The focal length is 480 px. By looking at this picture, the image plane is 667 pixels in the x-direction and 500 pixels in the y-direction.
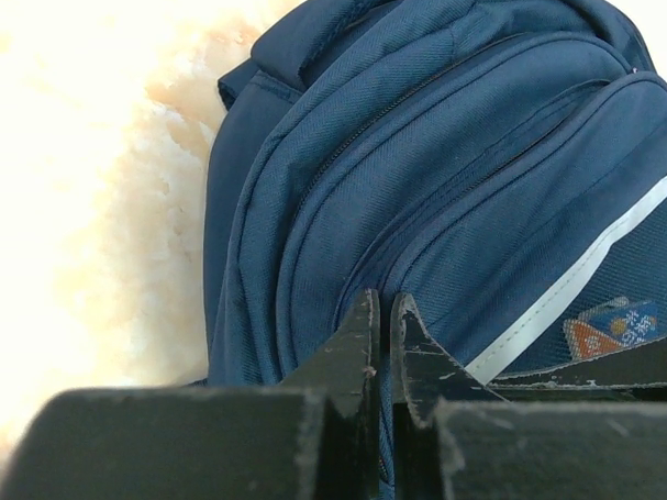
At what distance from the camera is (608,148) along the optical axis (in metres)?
0.192

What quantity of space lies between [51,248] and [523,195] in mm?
226

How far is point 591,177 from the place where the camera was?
0.614 ft

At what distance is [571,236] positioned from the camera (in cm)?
17.2

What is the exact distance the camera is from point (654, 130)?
8.26 inches

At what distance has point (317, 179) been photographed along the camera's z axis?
0.174 metres

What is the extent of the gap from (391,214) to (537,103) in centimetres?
8.6

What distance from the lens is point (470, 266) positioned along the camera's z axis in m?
0.162

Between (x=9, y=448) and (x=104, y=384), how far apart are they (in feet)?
0.153

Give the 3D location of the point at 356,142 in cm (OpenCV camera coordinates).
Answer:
(0.9, -3.9, 17.3)

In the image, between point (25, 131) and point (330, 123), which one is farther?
point (25, 131)

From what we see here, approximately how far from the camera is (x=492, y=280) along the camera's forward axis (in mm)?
164

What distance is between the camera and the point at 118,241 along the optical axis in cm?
25.9

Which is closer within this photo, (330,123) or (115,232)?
(330,123)

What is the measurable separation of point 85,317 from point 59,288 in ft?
0.060

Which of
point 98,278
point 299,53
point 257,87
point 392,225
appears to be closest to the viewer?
point 392,225

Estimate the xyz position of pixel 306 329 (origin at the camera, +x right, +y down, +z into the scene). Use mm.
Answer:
(-9, 28, 171)

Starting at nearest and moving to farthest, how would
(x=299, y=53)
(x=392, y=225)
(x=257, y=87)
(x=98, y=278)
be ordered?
(x=392, y=225) → (x=299, y=53) → (x=257, y=87) → (x=98, y=278)

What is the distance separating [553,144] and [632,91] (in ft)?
0.201

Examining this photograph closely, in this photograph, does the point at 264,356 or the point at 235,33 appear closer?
the point at 264,356

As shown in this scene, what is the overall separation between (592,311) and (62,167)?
27.3cm

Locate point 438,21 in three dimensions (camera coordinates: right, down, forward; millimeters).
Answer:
(43, -94, 190)

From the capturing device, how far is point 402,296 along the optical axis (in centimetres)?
13.6
